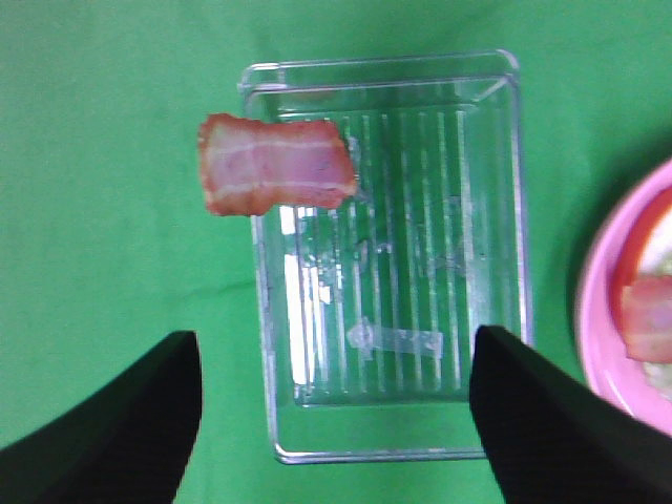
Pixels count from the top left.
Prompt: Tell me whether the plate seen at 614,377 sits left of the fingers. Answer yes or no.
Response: No

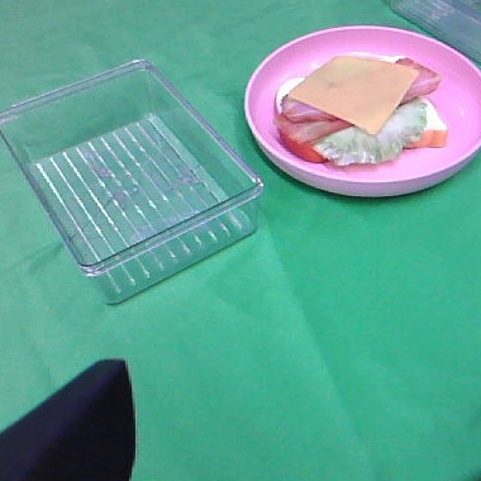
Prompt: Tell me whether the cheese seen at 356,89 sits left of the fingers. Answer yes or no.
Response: No

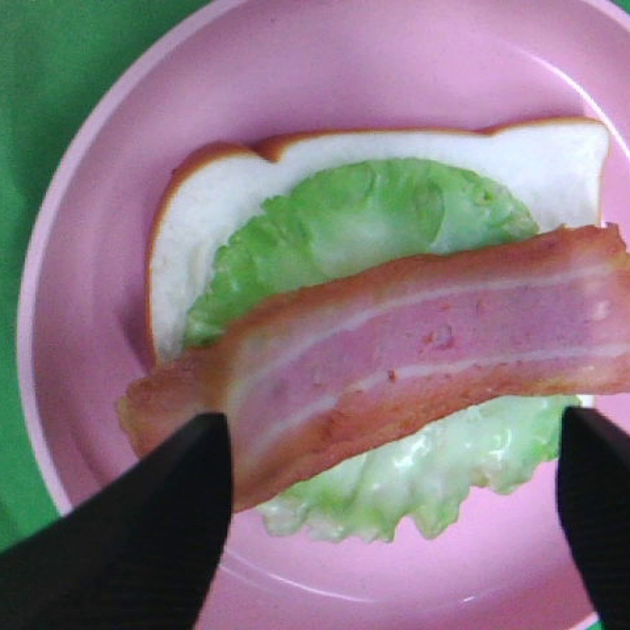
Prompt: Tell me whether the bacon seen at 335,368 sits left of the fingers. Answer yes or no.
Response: Yes

